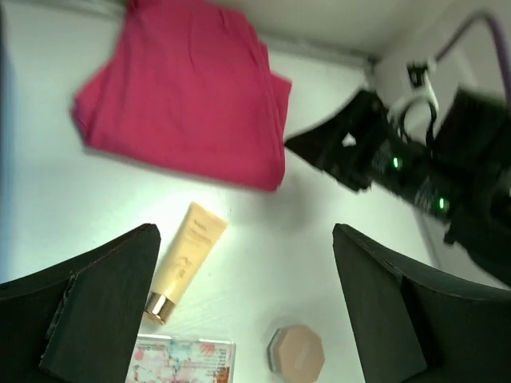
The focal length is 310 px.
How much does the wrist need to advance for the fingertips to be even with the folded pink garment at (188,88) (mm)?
293 millimeters along the approach axis.
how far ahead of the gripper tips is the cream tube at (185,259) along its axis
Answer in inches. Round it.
About 3 inches, forward only.
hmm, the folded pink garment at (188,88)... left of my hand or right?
Left for the folded pink garment at (188,88).
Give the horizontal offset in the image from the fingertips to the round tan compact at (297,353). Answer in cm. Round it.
About 5 centimeters to the right.
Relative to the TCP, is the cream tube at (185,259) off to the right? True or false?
False.
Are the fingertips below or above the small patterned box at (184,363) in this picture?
The fingertips appear above the small patterned box at (184,363) in the picture.
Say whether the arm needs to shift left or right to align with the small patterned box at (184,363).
Left, I think.
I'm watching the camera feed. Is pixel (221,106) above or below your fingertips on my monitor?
In the image, pixel (221,106) is above the fingertips.
